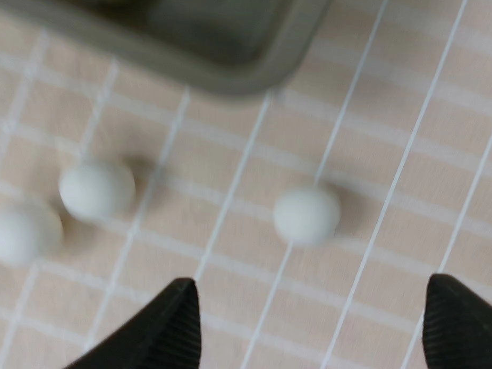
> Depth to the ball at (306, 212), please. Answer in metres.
Approximately 0.274 metres.
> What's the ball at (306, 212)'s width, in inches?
Approximately 1.5 inches.
